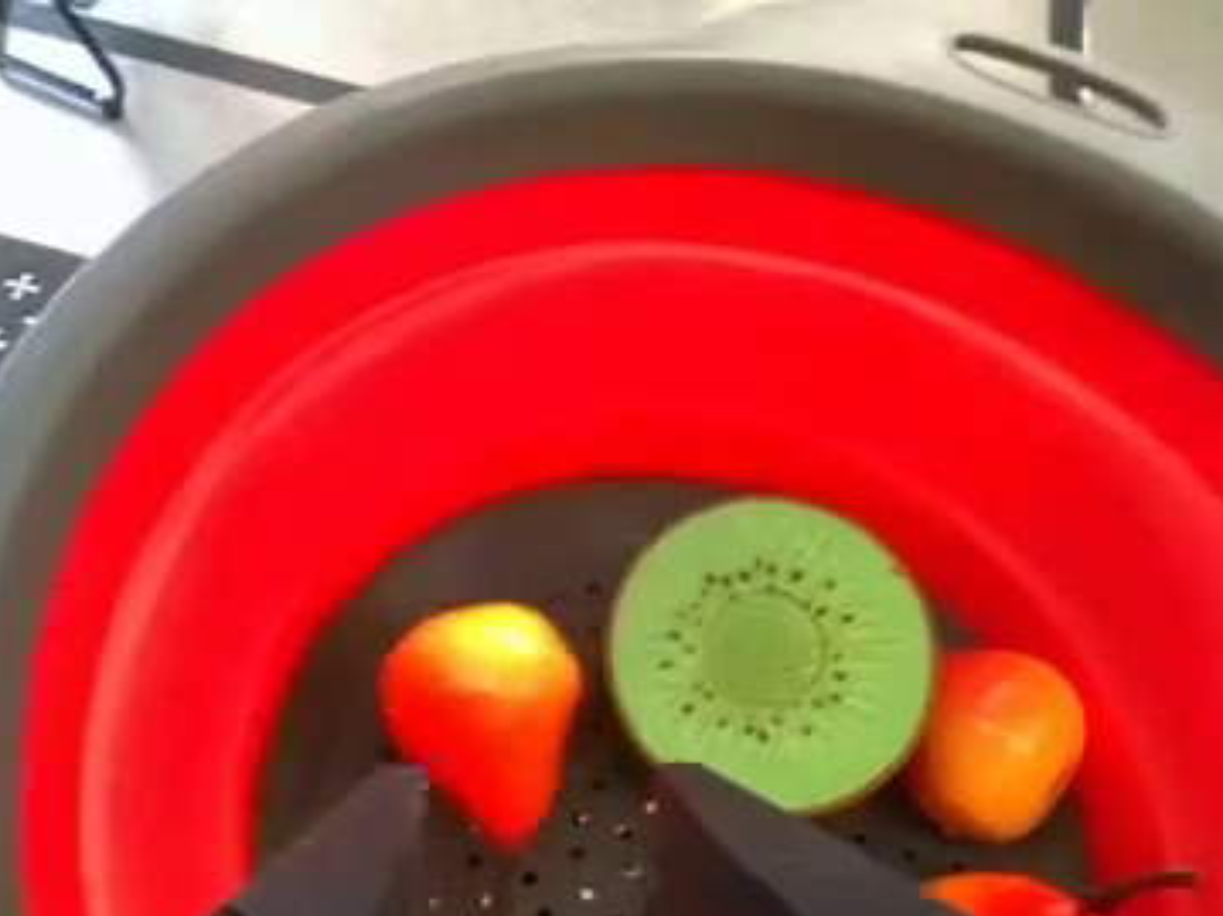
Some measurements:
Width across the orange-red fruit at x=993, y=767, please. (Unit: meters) 0.023 meters
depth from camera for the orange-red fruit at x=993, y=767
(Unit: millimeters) 162 millimeters
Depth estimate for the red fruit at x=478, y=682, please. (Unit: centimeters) 15.5 centimeters
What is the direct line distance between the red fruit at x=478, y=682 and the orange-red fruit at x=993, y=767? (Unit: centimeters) 7.7 centimeters
